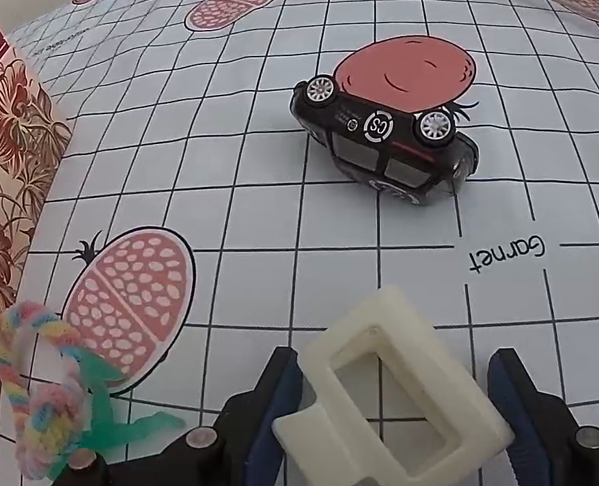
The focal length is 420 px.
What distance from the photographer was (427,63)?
18.8cm

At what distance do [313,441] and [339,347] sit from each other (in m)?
0.024

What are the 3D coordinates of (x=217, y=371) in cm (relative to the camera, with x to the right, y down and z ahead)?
(-2.8, 4.2, 13.3)

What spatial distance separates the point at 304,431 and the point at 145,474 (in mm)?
38

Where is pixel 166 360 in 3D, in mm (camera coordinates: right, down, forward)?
(-48, 40, 139)

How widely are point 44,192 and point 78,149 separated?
1.22 inches

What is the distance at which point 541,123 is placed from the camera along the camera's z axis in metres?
0.158

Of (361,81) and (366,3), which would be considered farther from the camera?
(366,3)

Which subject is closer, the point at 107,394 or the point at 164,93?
the point at 107,394

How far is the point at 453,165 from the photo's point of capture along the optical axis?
123mm

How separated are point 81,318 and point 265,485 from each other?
0.370 feet

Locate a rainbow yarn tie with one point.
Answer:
[39, 396]

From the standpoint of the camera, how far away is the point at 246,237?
0.514 ft

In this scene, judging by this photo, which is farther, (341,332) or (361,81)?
(361,81)

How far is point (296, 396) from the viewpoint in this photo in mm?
108

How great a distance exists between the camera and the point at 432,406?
0.093 m

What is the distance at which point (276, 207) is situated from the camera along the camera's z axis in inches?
6.32

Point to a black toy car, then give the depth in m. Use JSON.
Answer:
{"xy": [387, 144], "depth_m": 0.131}

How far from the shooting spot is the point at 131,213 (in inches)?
6.89

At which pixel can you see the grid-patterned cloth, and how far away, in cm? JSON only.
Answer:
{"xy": [257, 205], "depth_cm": 16.3}
